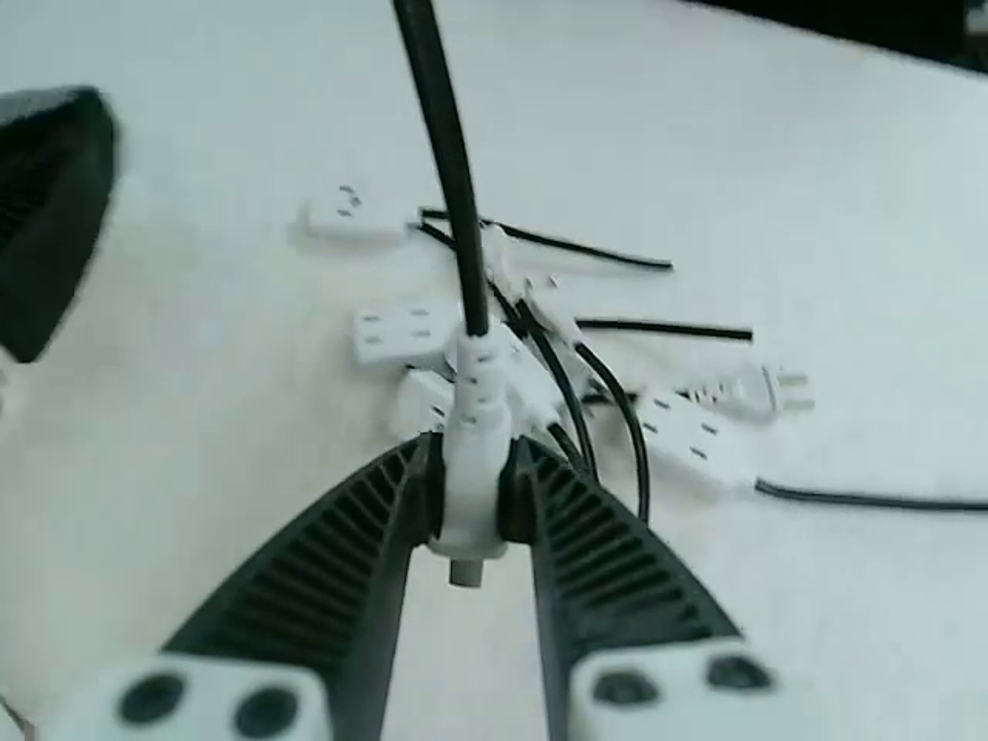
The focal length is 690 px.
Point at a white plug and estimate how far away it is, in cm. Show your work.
Position in the image: (752, 394)
Opposite edges: (692, 386), (812, 399)
Apparent span = sqrt((812 - 692)^2 + (399 - 386)^2) = 121 px
True span: about 5.2 cm
Depth = focal length * true span / apparent span = 690 * 5.2 / 121 = 29.7 cm
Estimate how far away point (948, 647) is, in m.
0.261
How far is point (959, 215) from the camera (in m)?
0.359
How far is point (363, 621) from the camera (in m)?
0.088
